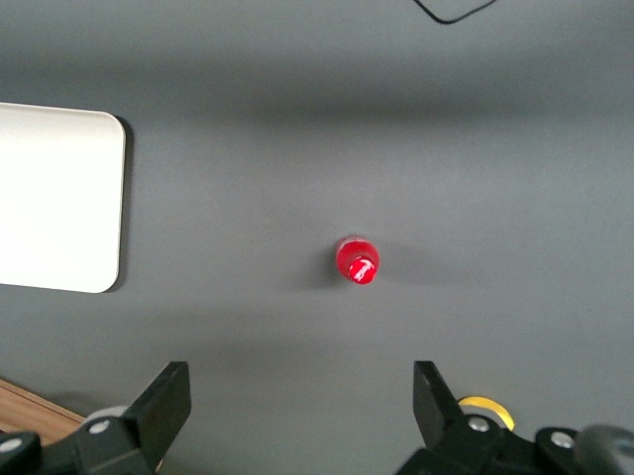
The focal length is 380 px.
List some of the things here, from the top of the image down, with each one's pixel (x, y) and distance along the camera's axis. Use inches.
white tray: [61, 169]; 22.6 in
red bottle: [357, 258]; 15.8 in
yellow ring: [475, 401]; 23.1 in
wooden board: [21, 410]; 22.1 in

